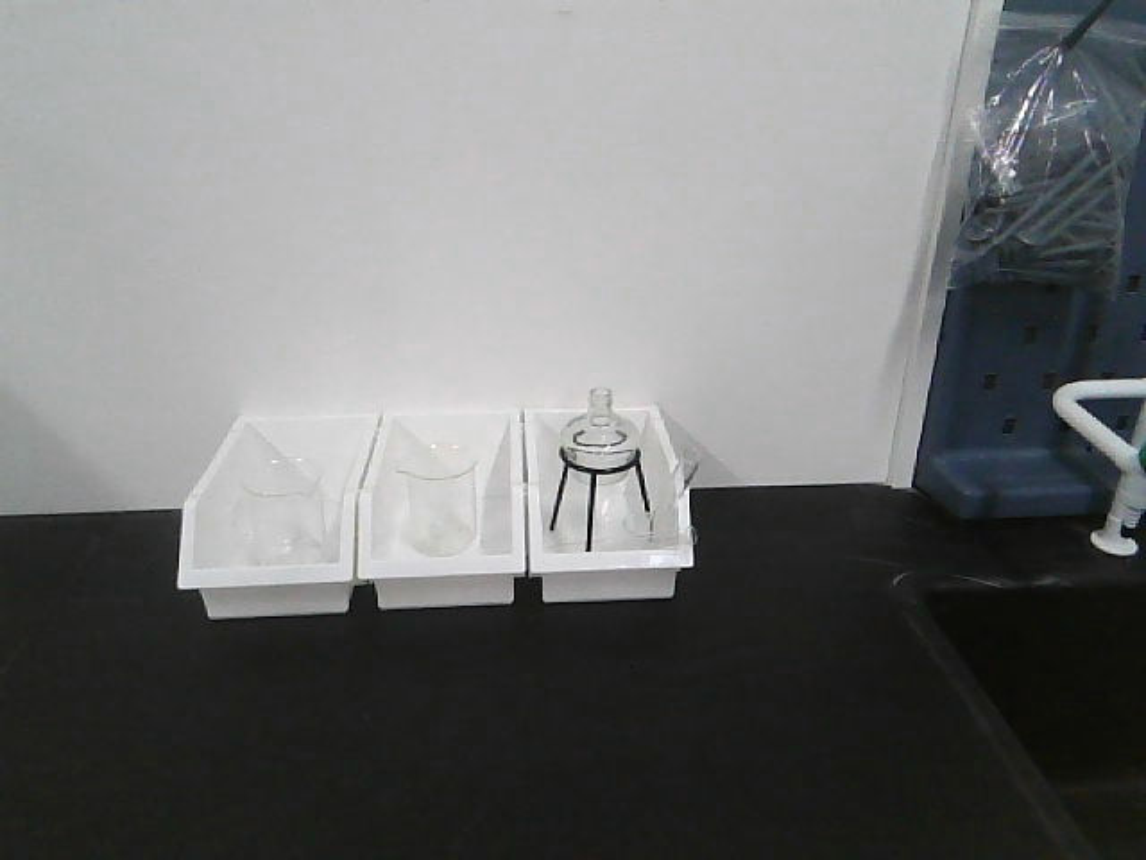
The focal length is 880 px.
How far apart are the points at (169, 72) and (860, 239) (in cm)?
72.1
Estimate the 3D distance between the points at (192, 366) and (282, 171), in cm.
23.9
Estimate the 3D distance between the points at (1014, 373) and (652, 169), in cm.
47.6
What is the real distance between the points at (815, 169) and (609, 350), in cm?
28.9
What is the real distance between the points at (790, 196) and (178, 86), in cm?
62.2
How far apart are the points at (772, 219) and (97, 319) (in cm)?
72.4
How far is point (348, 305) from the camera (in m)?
0.941
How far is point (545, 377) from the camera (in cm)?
99.7
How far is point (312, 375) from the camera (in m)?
0.970
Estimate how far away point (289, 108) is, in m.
0.867
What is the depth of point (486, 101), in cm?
86.9
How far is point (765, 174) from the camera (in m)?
0.921
